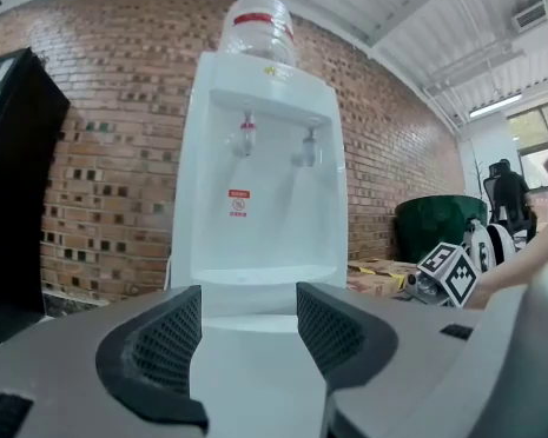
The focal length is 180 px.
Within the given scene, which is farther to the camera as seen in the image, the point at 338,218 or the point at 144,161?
the point at 144,161

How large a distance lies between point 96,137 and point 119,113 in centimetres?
16.1

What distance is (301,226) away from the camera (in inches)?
12.47

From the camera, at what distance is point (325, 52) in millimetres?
1154

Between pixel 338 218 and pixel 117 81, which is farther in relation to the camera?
pixel 117 81

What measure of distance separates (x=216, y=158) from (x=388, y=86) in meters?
2.41

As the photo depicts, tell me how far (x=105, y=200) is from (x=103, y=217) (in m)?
0.07

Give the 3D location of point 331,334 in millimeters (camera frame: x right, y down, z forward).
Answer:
(32, 64, 90)

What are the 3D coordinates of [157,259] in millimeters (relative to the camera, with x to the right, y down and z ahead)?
(-496, 189, 672)

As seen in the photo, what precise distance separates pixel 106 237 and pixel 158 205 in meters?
0.28

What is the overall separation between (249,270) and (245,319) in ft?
0.24

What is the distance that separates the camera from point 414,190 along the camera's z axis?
159.0cm

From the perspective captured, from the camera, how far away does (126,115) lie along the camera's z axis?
583mm

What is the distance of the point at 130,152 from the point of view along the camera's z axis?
1.992 feet

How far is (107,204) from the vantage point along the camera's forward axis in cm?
57.3

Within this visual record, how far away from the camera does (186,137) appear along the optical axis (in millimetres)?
220

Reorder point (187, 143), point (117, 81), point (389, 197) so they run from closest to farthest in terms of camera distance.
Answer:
point (187, 143) < point (117, 81) < point (389, 197)

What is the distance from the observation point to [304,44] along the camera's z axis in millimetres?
1057

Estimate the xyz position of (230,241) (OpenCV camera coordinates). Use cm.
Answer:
(-6.7, 3.6, 27.0)

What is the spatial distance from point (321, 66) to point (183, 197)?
156.1cm

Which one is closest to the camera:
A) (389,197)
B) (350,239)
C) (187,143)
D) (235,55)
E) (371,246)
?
(187,143)

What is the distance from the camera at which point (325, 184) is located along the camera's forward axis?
1.062ft

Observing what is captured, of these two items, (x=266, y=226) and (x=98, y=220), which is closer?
(x=266, y=226)
